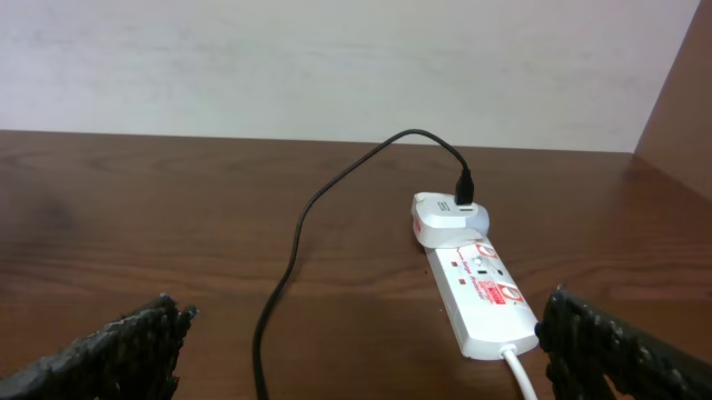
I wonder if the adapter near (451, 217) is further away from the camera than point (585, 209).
no
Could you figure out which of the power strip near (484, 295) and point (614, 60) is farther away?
point (614, 60)
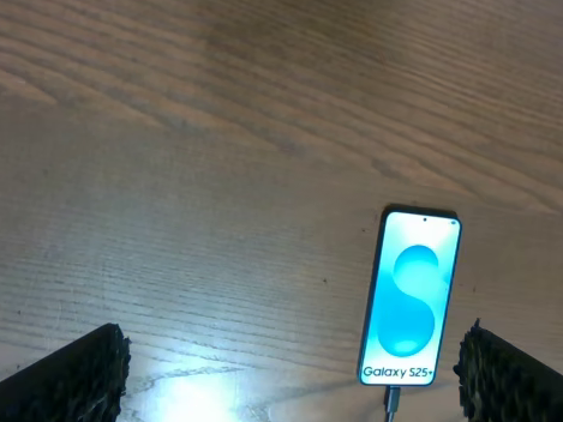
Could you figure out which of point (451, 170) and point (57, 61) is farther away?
point (451, 170)
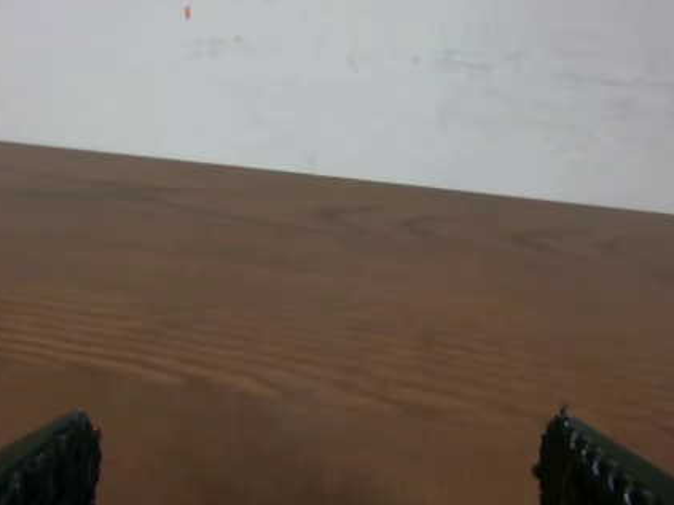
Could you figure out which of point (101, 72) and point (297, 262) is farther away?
point (101, 72)
